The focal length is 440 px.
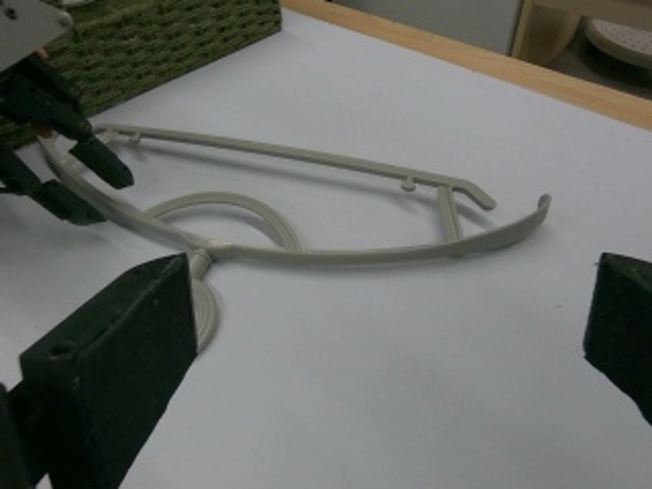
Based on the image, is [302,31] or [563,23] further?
[563,23]

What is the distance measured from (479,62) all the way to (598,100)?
132mm

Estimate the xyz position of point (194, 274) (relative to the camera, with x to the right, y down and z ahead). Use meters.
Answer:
(-0.080, 0.018, 0.276)

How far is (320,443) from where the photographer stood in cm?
20.9

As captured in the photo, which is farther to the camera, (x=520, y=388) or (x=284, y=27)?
(x=284, y=27)

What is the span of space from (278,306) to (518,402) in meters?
0.14

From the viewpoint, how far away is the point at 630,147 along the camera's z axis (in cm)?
34.4

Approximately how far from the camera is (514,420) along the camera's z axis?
0.21m

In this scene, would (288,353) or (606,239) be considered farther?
(606,239)

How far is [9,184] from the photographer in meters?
0.26

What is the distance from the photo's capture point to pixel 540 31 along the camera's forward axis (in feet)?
4.68

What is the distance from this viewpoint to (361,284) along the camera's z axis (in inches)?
10.68

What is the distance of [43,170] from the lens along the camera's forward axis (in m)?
0.37

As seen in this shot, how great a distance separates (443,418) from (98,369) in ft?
0.61

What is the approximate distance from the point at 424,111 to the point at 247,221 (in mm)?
196

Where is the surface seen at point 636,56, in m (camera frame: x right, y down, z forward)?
(1.066, -0.647, 1.449)

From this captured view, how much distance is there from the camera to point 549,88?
0.44 meters

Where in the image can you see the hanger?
(327,251)
